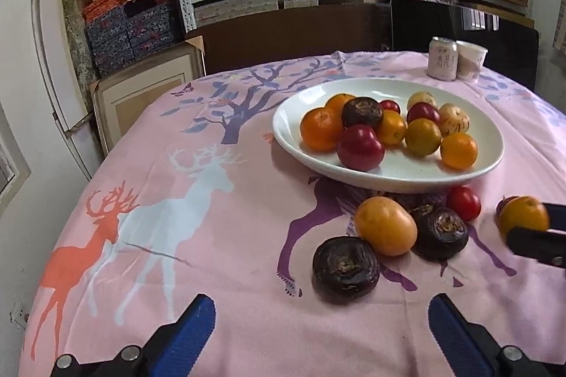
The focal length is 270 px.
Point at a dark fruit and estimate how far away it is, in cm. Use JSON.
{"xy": [346, 270], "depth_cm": 15.7}
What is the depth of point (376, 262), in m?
0.16
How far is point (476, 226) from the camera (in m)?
0.20
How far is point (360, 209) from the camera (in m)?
0.17
